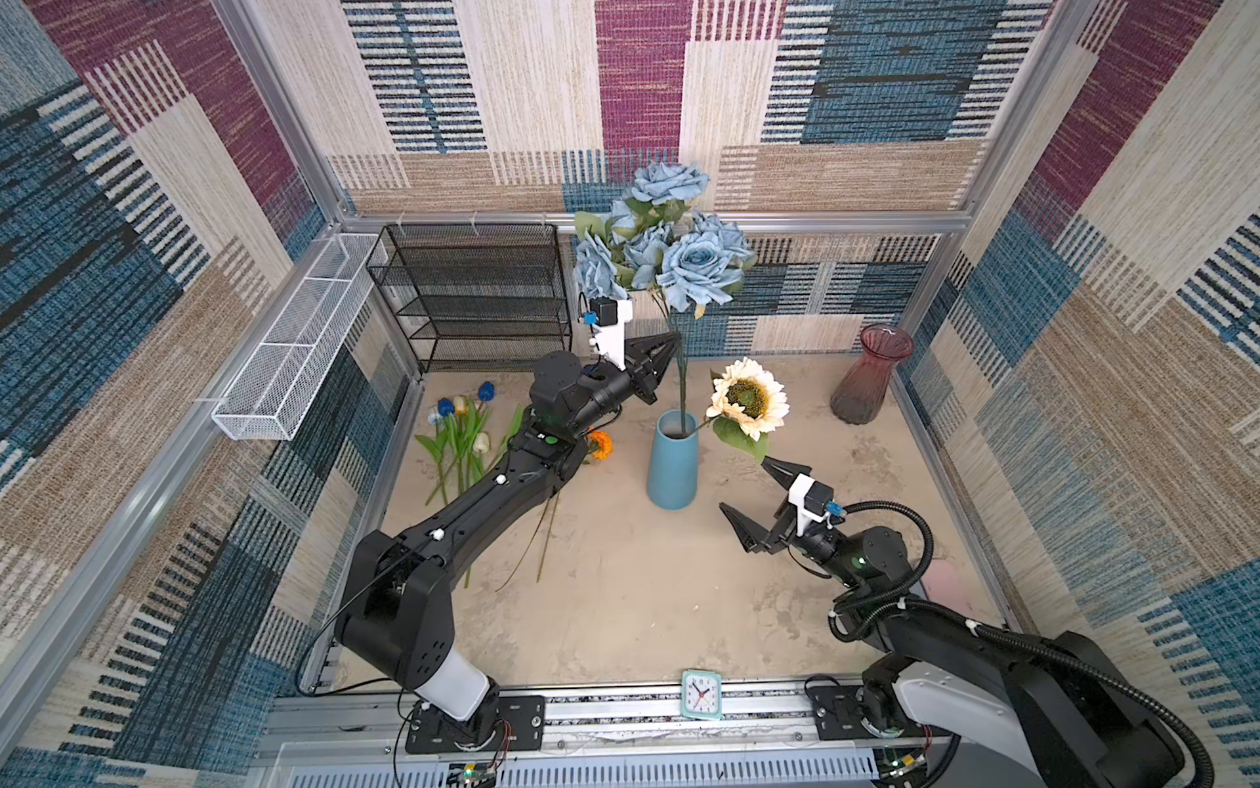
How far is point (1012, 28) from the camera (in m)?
0.767
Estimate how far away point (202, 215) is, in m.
0.662
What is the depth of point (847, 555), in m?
0.641
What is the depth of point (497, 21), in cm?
72.6
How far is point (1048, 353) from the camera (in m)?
0.809
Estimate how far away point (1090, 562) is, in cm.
73.9
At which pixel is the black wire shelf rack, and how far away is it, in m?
(466, 298), 1.121 m
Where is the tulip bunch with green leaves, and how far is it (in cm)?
(459, 437), 106.6 cm
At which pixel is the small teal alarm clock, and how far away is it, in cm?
(700, 691), 75.7 cm
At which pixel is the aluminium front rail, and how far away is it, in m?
(761, 740), 0.737 m
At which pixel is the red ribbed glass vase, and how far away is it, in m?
(859, 399), 1.069 m
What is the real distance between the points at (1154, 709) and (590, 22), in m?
0.995
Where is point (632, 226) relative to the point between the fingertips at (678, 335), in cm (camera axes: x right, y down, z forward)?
-6.5, -12.6, -8.3
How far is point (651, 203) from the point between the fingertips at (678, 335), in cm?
18.4
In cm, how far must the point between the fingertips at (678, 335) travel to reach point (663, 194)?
19.5
